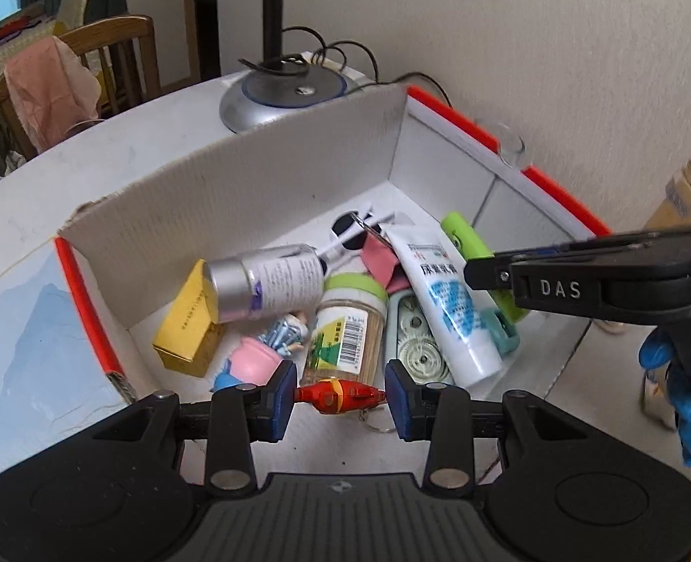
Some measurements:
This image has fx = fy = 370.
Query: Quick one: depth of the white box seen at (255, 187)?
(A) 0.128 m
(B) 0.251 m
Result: B
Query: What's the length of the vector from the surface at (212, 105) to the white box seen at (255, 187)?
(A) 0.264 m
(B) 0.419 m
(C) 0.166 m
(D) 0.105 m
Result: A
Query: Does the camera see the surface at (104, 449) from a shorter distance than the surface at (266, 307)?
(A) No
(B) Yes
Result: B
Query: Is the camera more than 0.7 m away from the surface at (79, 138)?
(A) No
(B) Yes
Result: A
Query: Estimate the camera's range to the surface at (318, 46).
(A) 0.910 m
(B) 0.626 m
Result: B
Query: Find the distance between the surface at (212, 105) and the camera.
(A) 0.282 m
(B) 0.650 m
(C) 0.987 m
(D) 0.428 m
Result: D
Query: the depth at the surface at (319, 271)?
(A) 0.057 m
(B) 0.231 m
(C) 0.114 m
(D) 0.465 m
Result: B
